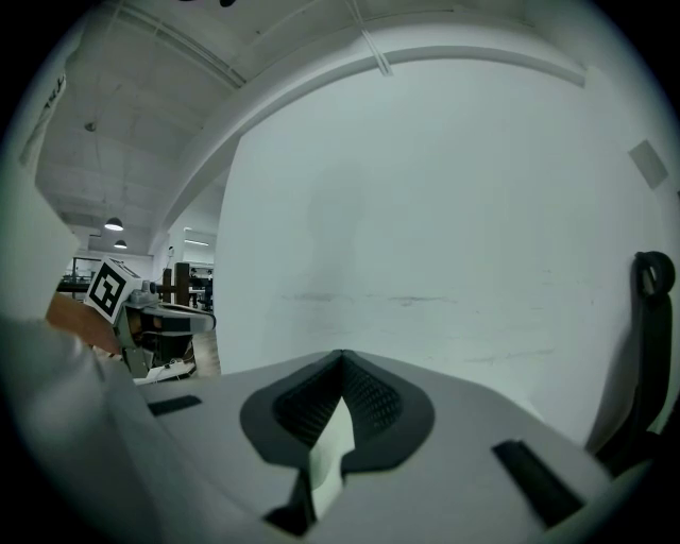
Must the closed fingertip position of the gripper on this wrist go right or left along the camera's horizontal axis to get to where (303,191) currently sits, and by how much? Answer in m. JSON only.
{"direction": "left", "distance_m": 0.136}

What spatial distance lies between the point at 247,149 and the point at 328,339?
1205mm

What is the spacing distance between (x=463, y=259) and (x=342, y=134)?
1.945ft

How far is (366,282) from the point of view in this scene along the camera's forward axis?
42.7 centimetres

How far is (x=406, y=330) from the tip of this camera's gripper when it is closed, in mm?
329

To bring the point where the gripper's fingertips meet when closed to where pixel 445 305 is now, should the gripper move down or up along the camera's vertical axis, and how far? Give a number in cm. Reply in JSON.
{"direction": "down", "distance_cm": 2.8}

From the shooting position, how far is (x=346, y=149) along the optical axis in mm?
483

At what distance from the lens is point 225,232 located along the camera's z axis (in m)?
0.777

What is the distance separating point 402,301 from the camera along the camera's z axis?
1.261 ft

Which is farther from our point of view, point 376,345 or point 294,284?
point 294,284

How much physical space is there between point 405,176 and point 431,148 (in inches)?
5.22

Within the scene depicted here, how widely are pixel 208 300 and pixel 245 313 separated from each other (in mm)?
5142

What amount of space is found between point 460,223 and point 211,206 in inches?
207.96

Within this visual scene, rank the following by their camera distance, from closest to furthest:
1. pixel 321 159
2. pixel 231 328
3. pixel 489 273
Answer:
pixel 489 273, pixel 321 159, pixel 231 328

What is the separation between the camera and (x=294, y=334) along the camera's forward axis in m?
0.516

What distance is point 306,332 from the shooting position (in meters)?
0.496

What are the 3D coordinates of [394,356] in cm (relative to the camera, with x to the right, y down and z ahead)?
(13.6, 22.1, 37.8)

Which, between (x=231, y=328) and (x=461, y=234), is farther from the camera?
(x=231, y=328)

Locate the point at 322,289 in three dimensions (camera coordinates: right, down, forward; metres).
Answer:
(-0.060, 0.054, 0.481)

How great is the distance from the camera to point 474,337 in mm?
303

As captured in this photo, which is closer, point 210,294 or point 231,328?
point 231,328

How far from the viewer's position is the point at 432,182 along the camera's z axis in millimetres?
367

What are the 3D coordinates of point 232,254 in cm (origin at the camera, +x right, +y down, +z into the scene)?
(-56.1, -8.8, 72.2)

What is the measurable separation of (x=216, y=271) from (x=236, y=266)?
0.249 metres

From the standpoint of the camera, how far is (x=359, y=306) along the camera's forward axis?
42.9 centimetres

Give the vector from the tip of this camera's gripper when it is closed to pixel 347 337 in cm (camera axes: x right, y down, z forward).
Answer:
(2.3, 13.4, 33.0)

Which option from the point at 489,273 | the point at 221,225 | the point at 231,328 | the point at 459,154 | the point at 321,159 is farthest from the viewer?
the point at 221,225
